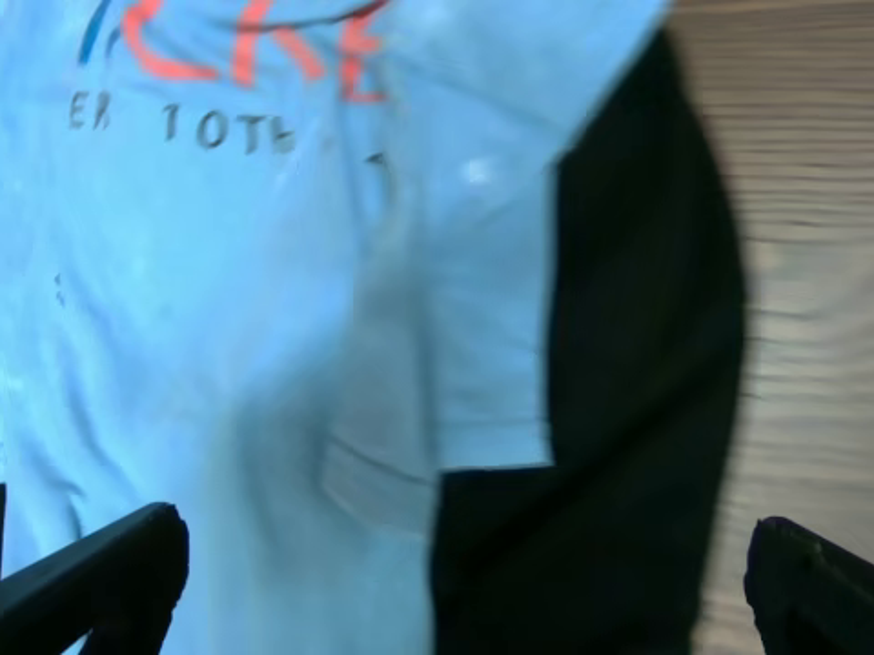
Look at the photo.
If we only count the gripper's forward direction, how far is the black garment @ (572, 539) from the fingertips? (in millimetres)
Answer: 82
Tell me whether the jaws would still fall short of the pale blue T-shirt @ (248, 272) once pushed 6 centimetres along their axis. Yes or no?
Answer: yes
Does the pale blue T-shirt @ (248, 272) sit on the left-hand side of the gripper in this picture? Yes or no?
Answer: yes
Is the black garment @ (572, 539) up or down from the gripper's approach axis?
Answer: down
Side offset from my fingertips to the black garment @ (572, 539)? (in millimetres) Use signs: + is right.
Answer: 36
